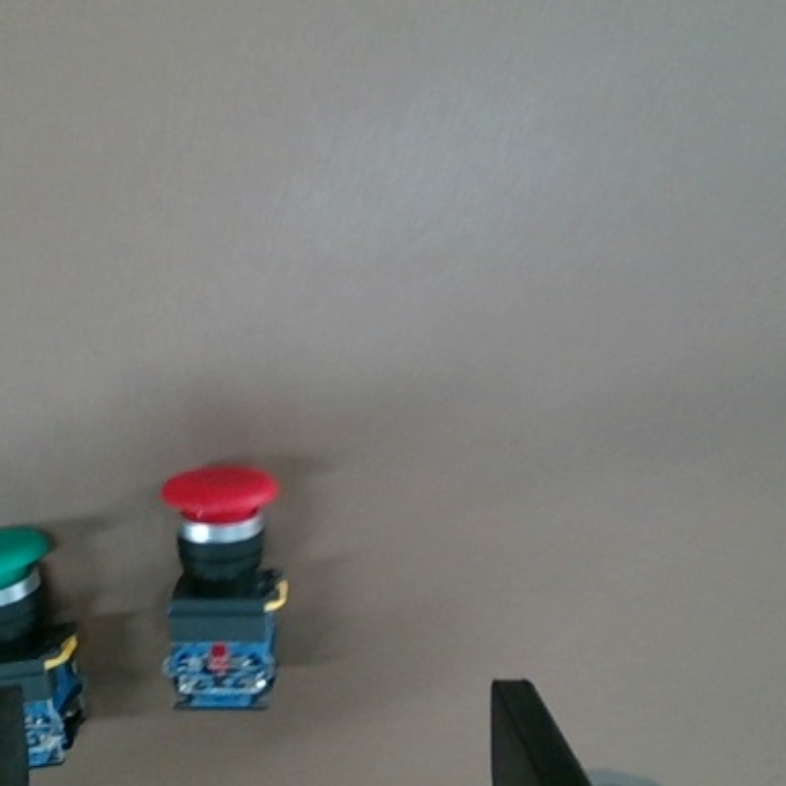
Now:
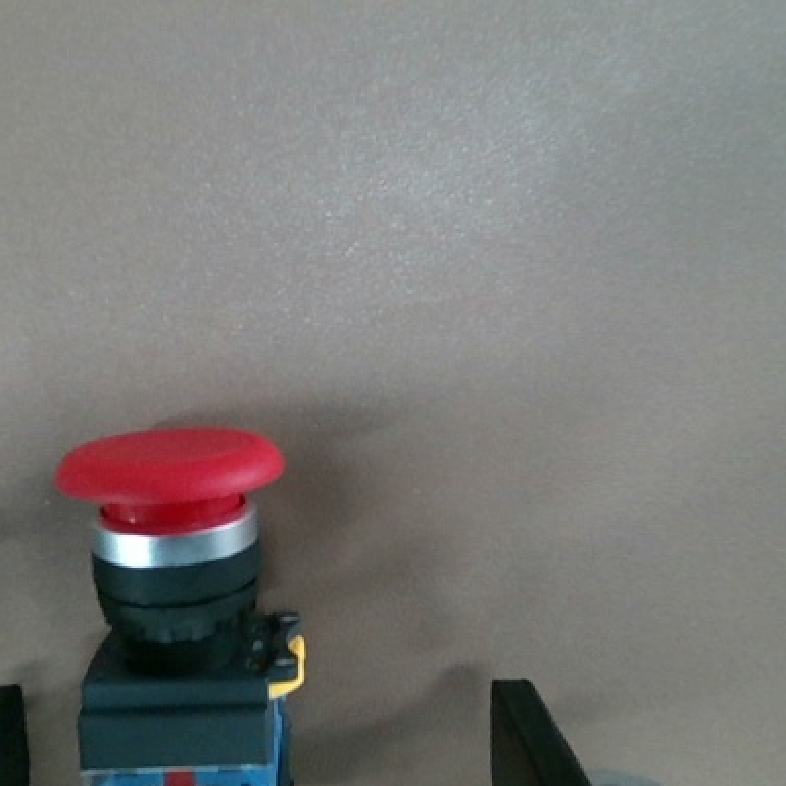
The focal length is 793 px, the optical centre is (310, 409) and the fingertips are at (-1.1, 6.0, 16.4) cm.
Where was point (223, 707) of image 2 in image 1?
[241, 613]
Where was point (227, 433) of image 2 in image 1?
[249, 473]
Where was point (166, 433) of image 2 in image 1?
[215, 471]
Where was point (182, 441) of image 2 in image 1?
[224, 477]
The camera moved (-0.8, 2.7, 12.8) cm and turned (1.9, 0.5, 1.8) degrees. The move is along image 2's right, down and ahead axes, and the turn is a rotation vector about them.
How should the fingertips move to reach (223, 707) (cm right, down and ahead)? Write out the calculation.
In image 1: (241, 613)
Lens distortion: small
Without the rotation = (241, 613) rotated by (-1.9, -0.5, -1.8) degrees = (240, 644)
Shift in y = 644 - 707 = -63 px
Pixels from centre = 644 - 409 = 235 px
Depth = (focal length · move down - pixels from centre · move ahead) / shift = (793 · 2.7 - 235 · 12.8) / (-63) = (2141.1 - 3008) / (-63) = -866.9 / (-63) = 13.8 cm
Right of the camera = (x - centre x) · depth / focal length = (223 - 310) · 13.8 / 793 = -1.5 cm
Down from the camera = (y - centre y) · depth / focal length = (707 - 409) · 13.8 / 793 = 5.2 cm
Offset = (right, down, depth) - fingertips = (-1.5, 5.2, 13.8) - (-1.1, 6.0, 16.4) = (-0.4, -0.8, -2.6) cm
Between the fingers? maybe
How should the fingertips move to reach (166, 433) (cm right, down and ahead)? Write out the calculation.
In image 1: (215, 471)
Lens distortion: small
Without the rotation = (215, 471) rotated by (-1.9, -0.5, -1.8) degrees = (210, 501)
Shift in y = 501 - 433 = 68 px
Pixels from centre = 501 - 409 = 92 px
Depth = (focal length · move down - pixels from centre · move ahead) / shift = (793 · 2.7 - 92 · 12.8) / 68 = (2141.1 - 1177.6) / 68 = 963.5 / 68 = 14.2 cm
Right of the camera = (x - centre x) · depth / focal length = (166 - 310) · 14.2 / 793 = -2.6 cm
Down from the camera = (y - centre y) · depth / focal length = (433 - 409) · 14.2 / 793 = 0.4 cm
Offset = (right, down, depth) - fingertips = (-2.6, 0.4, 14.2) - (-1.1, 6.0, 16.4) = (-1.5, -5.6, -2.2) cm
Between the fingers? no
